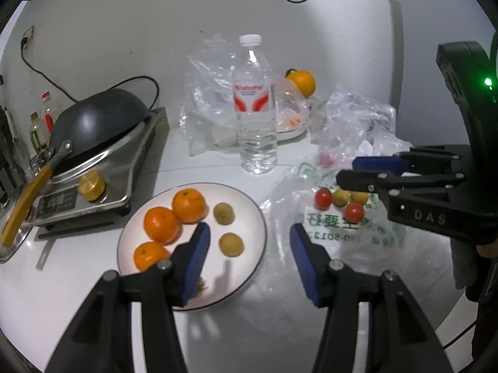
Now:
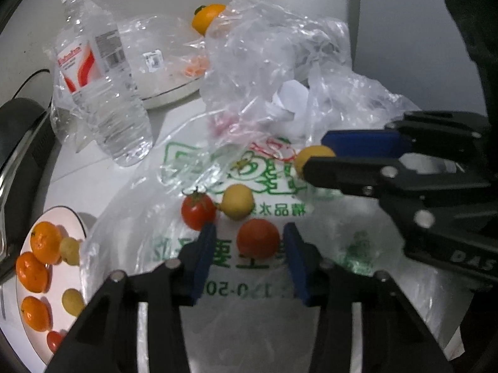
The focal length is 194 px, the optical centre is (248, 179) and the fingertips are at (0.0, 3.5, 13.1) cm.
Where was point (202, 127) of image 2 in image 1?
[318, 158]
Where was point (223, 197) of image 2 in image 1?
[335, 194]
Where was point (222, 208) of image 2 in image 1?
[333, 200]
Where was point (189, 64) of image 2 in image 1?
[296, 117]
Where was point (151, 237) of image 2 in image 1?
[292, 211]
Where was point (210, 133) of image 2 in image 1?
[321, 162]
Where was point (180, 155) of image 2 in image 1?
[306, 171]
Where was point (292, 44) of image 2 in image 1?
[367, 119]
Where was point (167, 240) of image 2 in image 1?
[301, 214]
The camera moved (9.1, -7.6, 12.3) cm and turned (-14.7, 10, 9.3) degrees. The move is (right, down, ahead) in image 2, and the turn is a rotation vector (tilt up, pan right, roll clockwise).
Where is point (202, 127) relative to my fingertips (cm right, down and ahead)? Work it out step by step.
Match in image 1: (318, 158)
Lens distortion: too large to triangulate
Depth by eye ≈ 15.7 cm
Right of the camera ≈ -3.9 cm
Down from the camera ≈ -4.4 cm
Offset = (right, down, depth) - fingertips = (-3.9, -4.4, 15.7) - (0.0, 3.5, 13.1) = (-3.9, -7.9, 2.6) cm
If I closed now, would that point be between the fingertips? no
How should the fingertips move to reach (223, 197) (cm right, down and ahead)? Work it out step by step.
Match in image 1: (335, 194)
Lens distortion: too large to triangulate
Depth by eye ≈ 13.7 cm
Right of the camera = (x - centre x) × depth / focal length = (223 - 248) × 13.7 / 194 = -1.8 cm
Down from the camera = (y - centre y) × depth / focal length = (197 - 179) × 13.7 / 194 = 1.3 cm
Offset = (right, down, depth) - fingertips = (-1.8, 1.3, 13.7) - (0.0, 3.5, 13.1) = (-1.8, -2.2, 0.6) cm
If I closed now, would that point be between the fingertips? no
